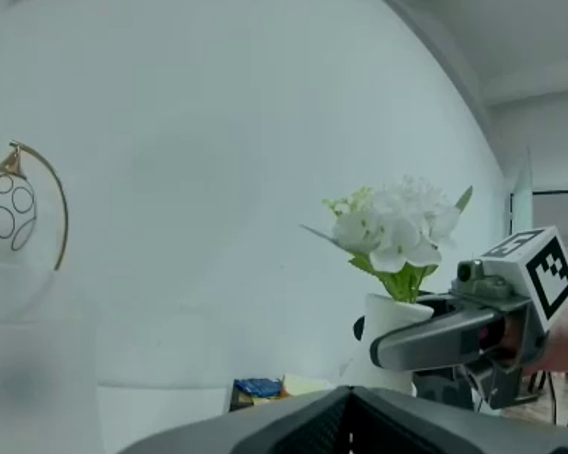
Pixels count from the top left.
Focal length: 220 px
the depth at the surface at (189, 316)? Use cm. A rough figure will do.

approx. 46 centimeters

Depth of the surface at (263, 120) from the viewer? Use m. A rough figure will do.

approx. 0.57 meters

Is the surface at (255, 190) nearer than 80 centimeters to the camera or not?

yes

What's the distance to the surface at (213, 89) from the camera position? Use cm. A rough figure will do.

approx. 53 centimeters

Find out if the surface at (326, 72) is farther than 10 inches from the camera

yes

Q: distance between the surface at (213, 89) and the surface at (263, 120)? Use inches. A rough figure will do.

approx. 6 inches

